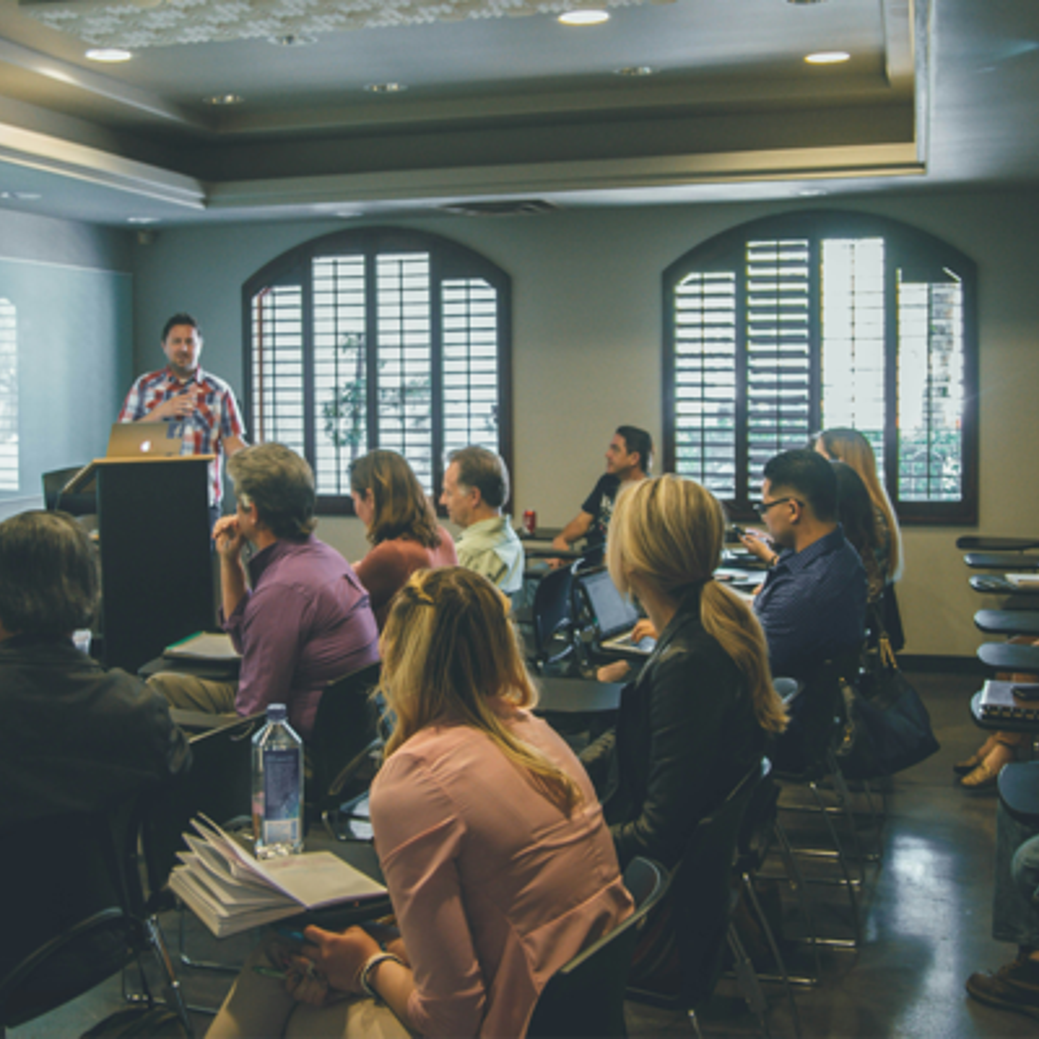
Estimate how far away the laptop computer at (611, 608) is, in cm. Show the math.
Edge pixels: (603, 568), (630, 658)
Real span ≈ 34.2 cm
Apparent span = √((630 − 603)² + (658 − 568)²) = 94 px
Focal length ≈ 1160 px
Distance = focal length × real span / apparent span = 1160 × 34.2 / 94 = 422.0 cm
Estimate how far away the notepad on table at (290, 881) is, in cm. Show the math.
Edge pixels: (182, 836), (385, 896)
Real span ≈ 31.8 cm
Apparent span = √((385 − 182)² + (896 − 836)²) = 212 px
Distance = focal length × real span / apparent span = 1160 × 31.8 / 212 = 174.0 cm
